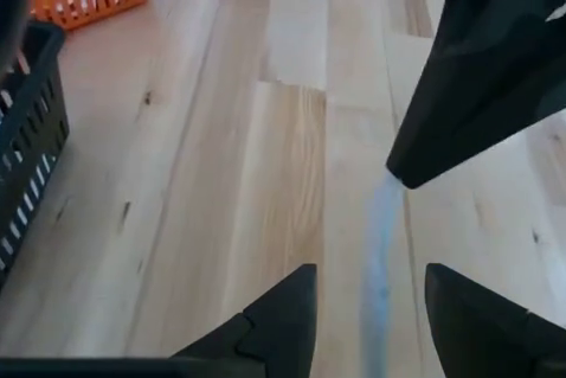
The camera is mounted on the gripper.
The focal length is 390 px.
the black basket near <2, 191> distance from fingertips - 0.14 metres
